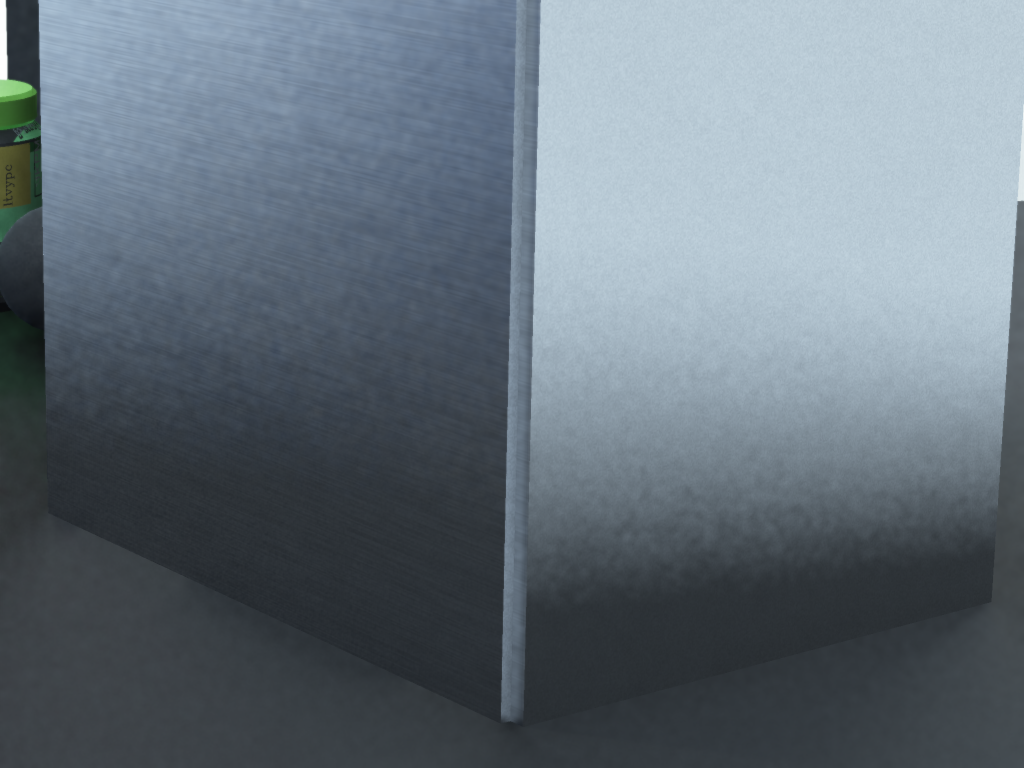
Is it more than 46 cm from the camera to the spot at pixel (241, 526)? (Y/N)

Y

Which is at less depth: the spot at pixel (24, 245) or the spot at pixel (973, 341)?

The closer one is the spot at pixel (973, 341).

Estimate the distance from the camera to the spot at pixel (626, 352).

Roughly 81.0 cm from the viewpoint.

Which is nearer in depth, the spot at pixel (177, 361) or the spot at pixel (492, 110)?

The spot at pixel (492, 110) is nearer.

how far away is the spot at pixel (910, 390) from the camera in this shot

88.8 cm from the camera.

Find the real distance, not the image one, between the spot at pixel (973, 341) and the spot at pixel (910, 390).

Roughly 3.0 cm.

